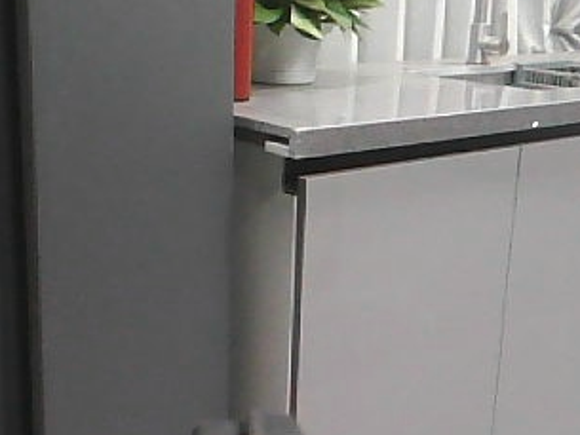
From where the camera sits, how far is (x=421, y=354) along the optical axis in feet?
4.436

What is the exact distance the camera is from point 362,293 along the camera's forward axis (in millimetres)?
1247

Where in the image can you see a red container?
[244, 27]

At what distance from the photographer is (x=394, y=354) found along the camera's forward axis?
130.8 cm

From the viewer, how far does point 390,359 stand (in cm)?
130.2
